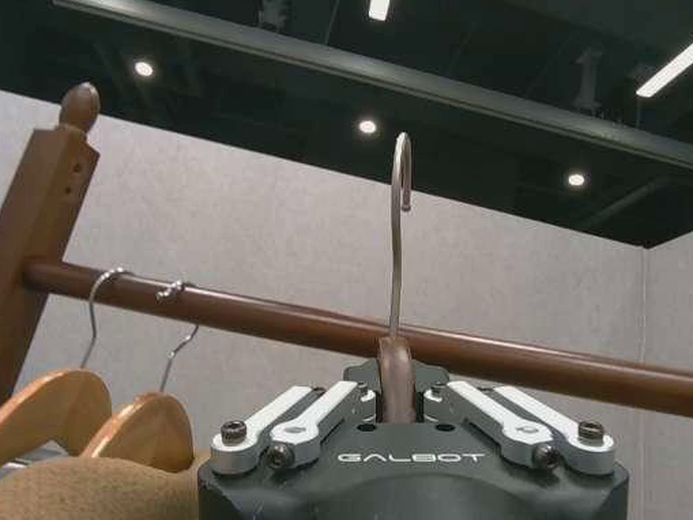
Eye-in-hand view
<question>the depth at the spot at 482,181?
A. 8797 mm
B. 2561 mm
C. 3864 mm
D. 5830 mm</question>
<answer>C.</answer>
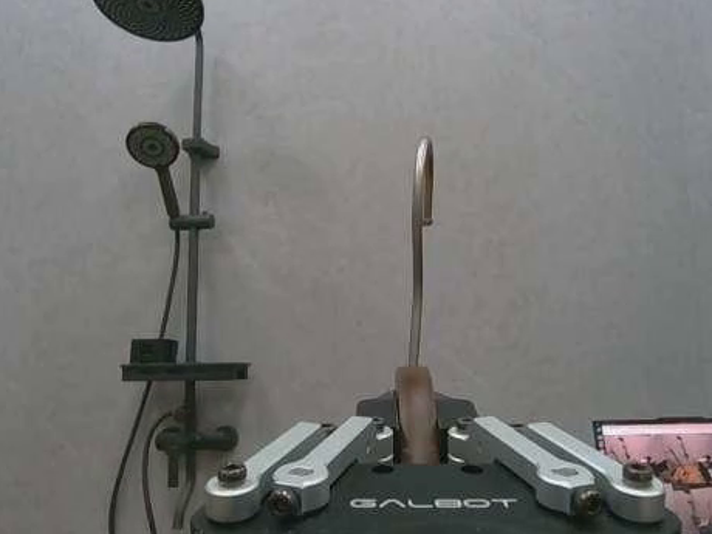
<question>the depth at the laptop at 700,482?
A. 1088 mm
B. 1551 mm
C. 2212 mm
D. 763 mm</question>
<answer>A.</answer>
